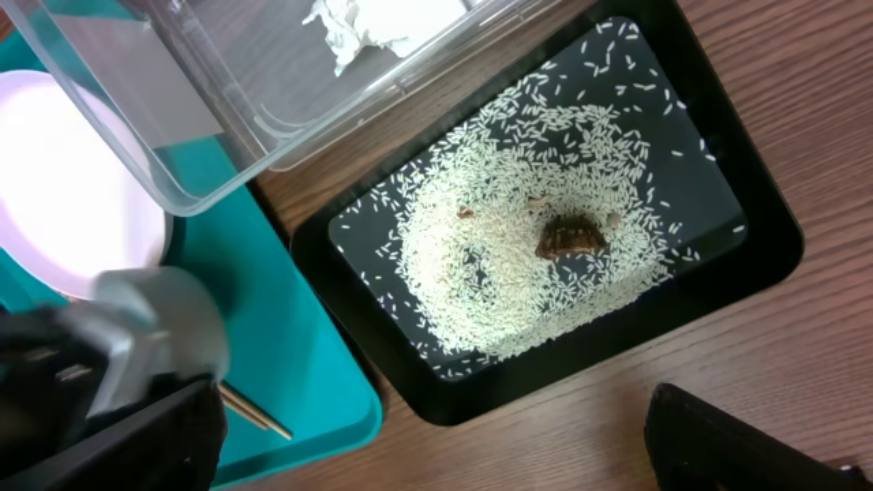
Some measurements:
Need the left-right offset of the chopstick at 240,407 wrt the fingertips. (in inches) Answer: 7.1 inches left
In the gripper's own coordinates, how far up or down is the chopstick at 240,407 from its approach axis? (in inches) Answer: 9.4 inches down
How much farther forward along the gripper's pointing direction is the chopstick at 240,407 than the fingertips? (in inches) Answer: 9.4 inches
